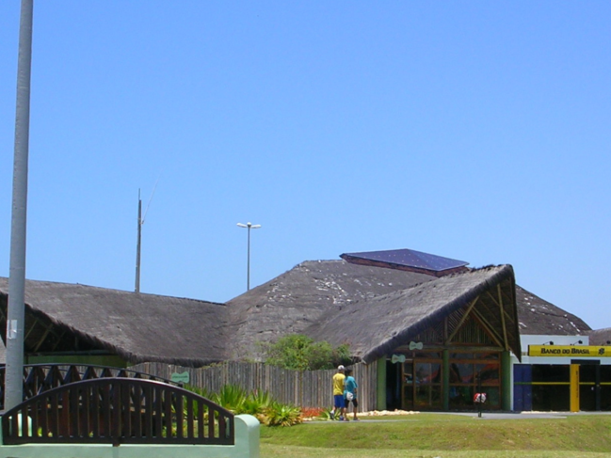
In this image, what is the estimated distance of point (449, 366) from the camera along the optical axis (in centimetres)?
3716

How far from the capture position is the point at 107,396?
12924mm

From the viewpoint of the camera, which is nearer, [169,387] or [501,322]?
[169,387]

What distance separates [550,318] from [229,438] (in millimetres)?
41130

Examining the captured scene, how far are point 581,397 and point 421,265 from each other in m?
20.5

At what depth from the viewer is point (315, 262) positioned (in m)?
52.3

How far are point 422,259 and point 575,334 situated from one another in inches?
430

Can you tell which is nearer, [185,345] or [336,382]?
[336,382]

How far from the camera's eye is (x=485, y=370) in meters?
37.8

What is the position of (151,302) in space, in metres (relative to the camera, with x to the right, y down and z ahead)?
(-6.53, 3.11, 44.18)

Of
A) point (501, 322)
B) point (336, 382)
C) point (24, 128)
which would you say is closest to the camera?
point (24, 128)

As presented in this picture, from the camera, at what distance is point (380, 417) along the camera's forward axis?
30.7 m

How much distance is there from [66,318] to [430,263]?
26401 mm

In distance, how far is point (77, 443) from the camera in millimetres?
12929

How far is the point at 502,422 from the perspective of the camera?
2392cm

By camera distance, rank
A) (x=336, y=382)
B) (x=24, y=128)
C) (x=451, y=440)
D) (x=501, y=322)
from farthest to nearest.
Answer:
(x=501, y=322) → (x=336, y=382) → (x=451, y=440) → (x=24, y=128)

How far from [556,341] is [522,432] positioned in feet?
53.5

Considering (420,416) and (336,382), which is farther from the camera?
(420,416)

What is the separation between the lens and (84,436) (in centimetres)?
1293

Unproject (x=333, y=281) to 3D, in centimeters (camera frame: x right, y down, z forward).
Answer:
(136, 254, 4992)

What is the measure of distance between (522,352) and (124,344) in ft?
47.1

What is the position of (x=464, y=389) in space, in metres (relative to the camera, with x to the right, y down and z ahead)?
(5.78, 5.86, 37.55)

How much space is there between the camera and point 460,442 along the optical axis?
2217cm
